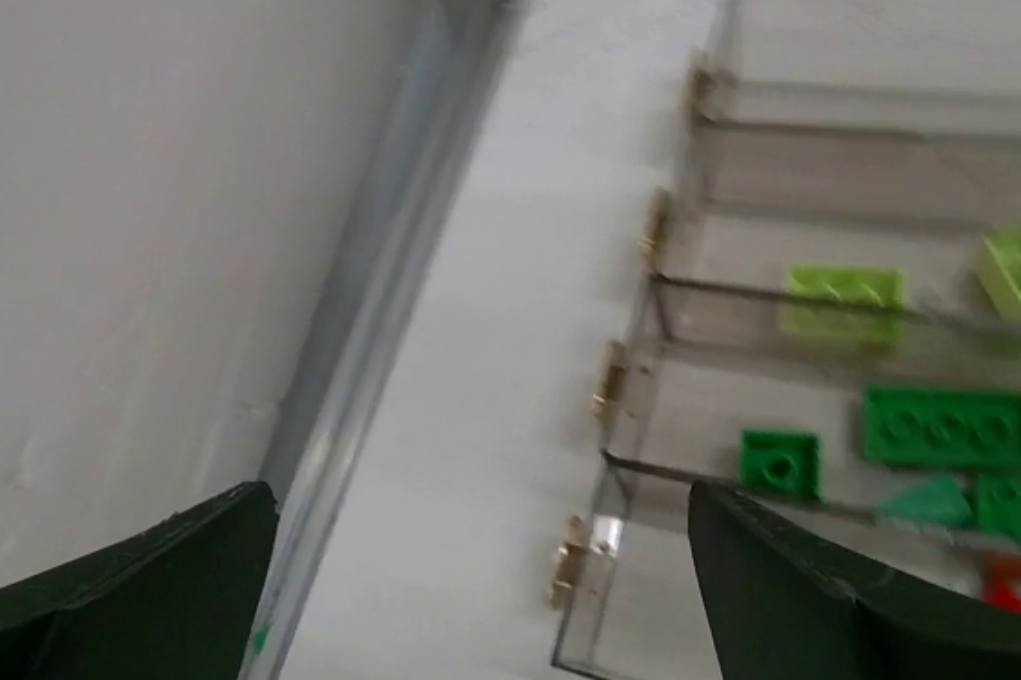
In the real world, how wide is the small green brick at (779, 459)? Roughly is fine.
3 centimeters
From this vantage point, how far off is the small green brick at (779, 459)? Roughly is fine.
29 centimeters
